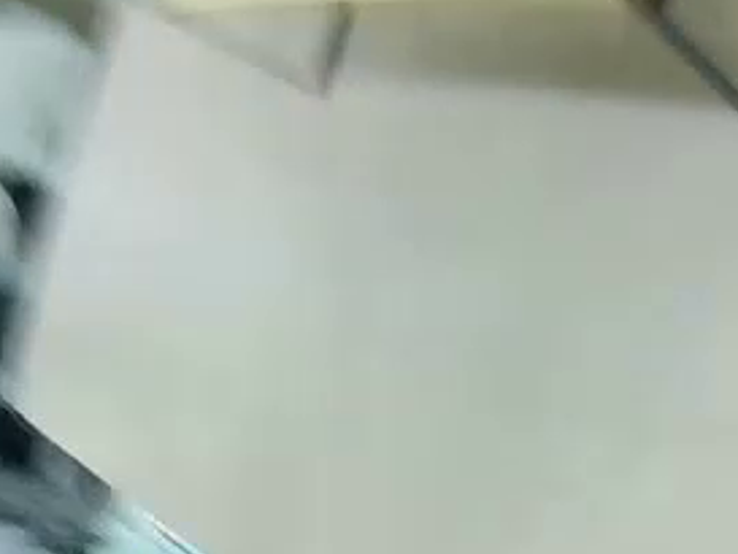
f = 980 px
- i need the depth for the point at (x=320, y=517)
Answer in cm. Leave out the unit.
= 67.3
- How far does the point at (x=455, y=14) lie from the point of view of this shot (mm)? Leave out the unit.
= 684
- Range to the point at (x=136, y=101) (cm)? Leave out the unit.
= 99.2
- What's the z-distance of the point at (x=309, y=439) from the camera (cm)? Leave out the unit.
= 69.6
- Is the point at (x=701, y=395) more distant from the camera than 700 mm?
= No
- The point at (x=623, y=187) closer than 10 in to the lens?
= No
